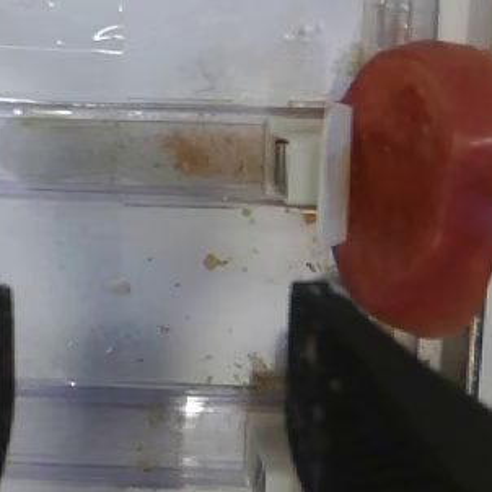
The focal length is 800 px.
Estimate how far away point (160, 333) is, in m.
0.283
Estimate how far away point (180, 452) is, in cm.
28.8
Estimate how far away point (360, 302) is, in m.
0.222
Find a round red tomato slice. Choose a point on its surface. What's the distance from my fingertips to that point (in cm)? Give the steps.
Where the fingertips would meet: pixel (152, 340), depth ~ 12.1 cm
Round red tomato slice: pixel (434, 153), depth ~ 20.6 cm
Forward = object depth - fingertip depth = 20.6 - 12.1 = 8.5 cm
Right of the fingertips ~ 7.3 cm
Down from the fingertips ~ -2.9 cm
Distance = sqrt(forward**2 + right**2 + down**2) = sqrt(8.5**2 + 7.3**2 + (-2.9)**2) = 11.6 cm
